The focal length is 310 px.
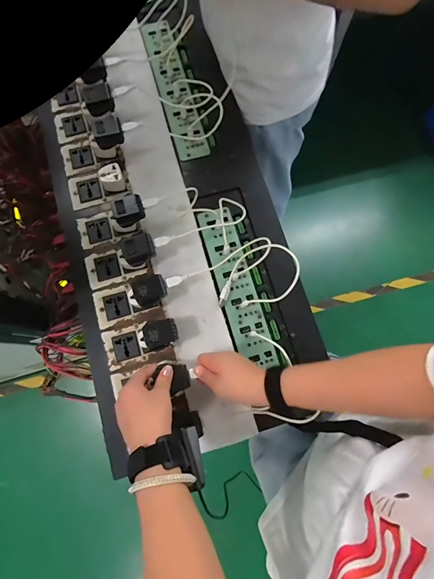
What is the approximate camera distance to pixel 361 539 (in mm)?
238

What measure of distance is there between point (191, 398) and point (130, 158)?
43.5 centimetres

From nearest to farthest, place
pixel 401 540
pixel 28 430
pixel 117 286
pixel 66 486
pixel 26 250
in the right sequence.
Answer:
pixel 401 540
pixel 117 286
pixel 26 250
pixel 66 486
pixel 28 430

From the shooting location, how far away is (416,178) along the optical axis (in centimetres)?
151.2

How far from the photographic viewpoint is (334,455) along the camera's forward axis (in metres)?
0.382

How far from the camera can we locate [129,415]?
1.218 ft

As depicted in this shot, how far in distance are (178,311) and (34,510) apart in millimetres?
1025

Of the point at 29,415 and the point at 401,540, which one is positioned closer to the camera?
the point at 401,540

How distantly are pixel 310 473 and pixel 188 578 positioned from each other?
0.205 meters

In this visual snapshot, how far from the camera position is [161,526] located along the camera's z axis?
285 mm

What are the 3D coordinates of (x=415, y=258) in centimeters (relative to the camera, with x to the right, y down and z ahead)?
(97.1, -15.1, 149.3)

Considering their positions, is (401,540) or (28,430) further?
(28,430)

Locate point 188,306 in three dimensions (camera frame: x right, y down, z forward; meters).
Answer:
(-0.048, 0.029, 0.515)

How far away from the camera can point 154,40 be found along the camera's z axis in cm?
63.1

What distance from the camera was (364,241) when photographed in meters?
1.509

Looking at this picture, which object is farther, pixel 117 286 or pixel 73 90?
pixel 73 90

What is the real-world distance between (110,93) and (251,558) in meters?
0.843

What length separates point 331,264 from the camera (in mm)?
1353

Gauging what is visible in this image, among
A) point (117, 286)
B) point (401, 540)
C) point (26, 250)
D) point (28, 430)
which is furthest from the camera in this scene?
point (28, 430)

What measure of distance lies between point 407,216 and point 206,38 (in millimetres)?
1300

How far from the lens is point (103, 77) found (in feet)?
1.867

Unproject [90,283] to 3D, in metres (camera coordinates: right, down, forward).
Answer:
(-0.216, -0.009, 0.519)

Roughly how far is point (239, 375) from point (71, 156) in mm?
494
